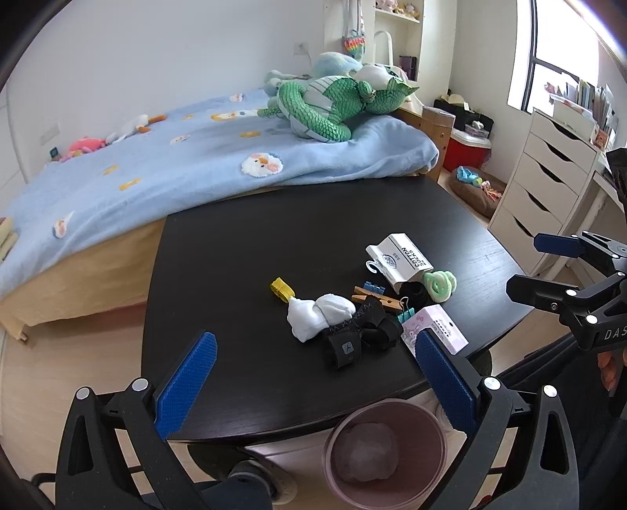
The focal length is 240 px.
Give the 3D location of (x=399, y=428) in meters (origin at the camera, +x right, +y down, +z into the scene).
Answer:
(0.182, 0.353, 0.416)

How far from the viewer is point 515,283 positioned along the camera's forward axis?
0.114m

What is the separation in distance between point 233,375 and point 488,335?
30.3cm

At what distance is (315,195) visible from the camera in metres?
0.438

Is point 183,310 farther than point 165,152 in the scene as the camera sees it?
No

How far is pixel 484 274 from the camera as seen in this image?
12.15 inches

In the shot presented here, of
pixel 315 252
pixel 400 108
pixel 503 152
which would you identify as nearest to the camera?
pixel 315 252

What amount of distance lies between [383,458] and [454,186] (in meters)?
1.384

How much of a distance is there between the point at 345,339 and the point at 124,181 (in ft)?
2.011

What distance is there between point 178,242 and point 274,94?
559 millimetres

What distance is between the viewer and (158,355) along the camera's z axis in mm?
222

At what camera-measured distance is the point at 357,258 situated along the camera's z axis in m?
0.328

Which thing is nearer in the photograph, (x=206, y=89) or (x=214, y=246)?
(x=214, y=246)

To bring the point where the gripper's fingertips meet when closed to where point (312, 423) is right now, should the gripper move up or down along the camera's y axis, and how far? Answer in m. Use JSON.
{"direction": "down", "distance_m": 0.111}

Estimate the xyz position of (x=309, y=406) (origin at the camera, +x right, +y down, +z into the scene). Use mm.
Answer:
(-7, 131, 199)

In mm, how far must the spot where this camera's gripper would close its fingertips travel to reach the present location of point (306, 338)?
109

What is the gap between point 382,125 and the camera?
53.0 centimetres

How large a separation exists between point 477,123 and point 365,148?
1315mm

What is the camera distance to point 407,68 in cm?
113.0

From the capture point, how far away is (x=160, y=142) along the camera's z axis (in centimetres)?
68.9

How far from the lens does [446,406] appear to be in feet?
0.237

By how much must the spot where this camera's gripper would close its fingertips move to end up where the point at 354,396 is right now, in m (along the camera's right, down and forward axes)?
(0.036, 0.090, 0.075)

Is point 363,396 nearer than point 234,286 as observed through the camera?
Yes

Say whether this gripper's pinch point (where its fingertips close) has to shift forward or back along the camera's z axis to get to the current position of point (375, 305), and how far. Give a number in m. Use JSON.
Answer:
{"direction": "forward", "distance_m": 0.106}

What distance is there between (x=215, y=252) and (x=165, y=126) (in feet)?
3.417

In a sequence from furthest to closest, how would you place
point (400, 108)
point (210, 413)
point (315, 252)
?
1. point (400, 108)
2. point (315, 252)
3. point (210, 413)

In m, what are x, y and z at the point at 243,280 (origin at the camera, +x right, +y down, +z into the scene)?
(-0.094, 0.018, 0.300)
